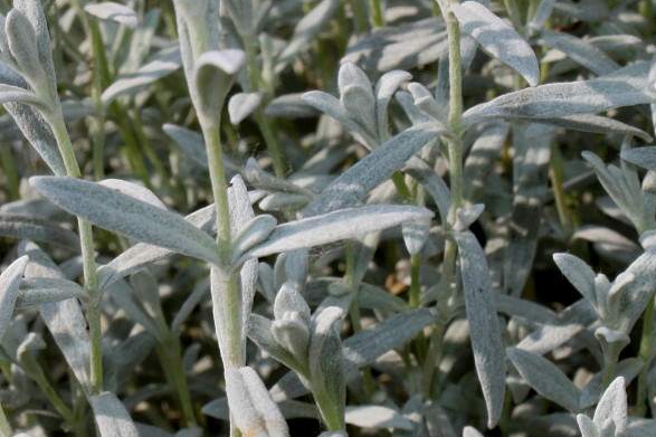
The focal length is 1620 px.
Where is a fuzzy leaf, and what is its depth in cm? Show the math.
Pixel: (482, 324)
Edges: (466, 230), (497, 423)
Apparent size = √((497 - 466)² + (423 - 230)²) = 195 px
True size ≈ 2.8 cm
Distance = focal length · true size / apparent size = 1620 · 2.8 / 195 = 23.3 cm
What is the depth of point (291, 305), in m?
0.214
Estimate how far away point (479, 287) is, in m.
0.234
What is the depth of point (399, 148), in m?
0.227
